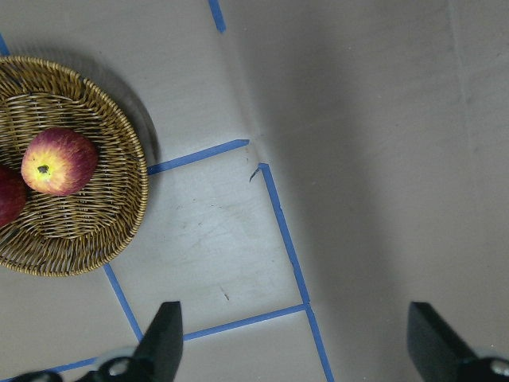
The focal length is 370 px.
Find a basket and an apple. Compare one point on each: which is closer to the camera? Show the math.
Basket: at (69, 235), depth ≈ 45.5 cm
Apple: at (59, 163), depth ≈ 37.0 cm
Depths: 37.0 < 45.5
Closer to the camera: apple
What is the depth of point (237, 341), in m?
0.504
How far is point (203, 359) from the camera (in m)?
0.513
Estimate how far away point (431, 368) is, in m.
0.125
